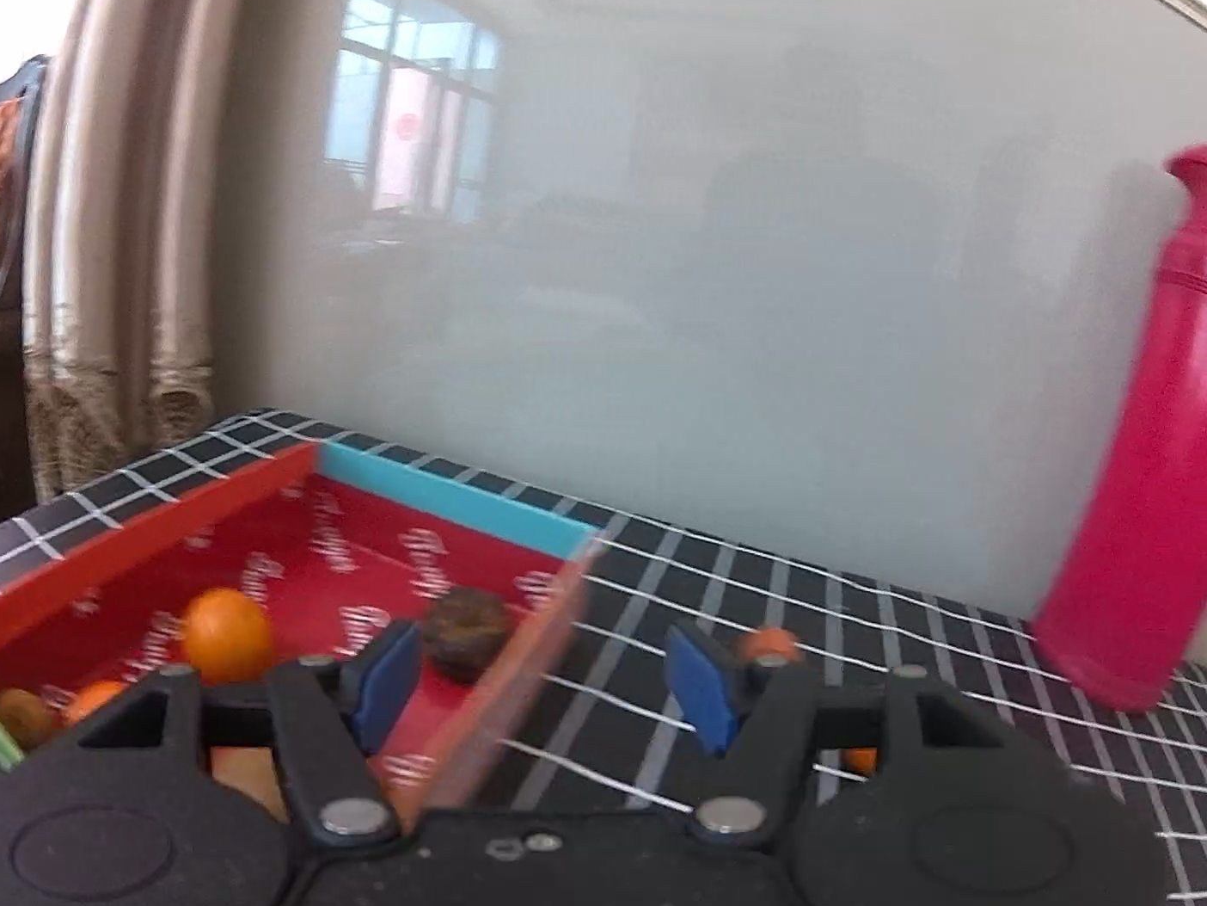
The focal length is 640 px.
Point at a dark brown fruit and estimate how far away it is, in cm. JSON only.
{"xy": [467, 624], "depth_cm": 27.0}
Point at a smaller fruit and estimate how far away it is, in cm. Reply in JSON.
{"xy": [18, 709], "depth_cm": 15.7}
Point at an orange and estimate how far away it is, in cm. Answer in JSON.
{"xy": [223, 647], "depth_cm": 22.4}
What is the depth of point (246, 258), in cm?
56.2
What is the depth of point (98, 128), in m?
0.40
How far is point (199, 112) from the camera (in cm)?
44.5
